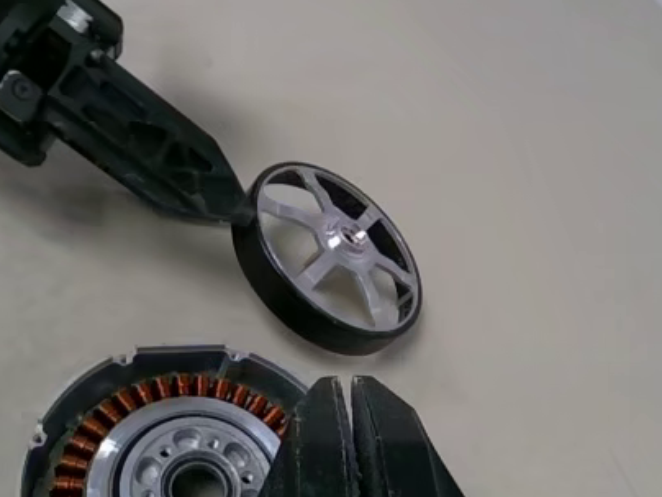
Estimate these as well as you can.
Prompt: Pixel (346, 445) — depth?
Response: 0.078 m.

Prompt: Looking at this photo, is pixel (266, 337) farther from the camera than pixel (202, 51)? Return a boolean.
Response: False

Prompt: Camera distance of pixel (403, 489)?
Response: 0.070 m.

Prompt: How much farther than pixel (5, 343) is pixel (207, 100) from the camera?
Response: 0.108 m.

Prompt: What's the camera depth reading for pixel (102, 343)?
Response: 0.202 m.

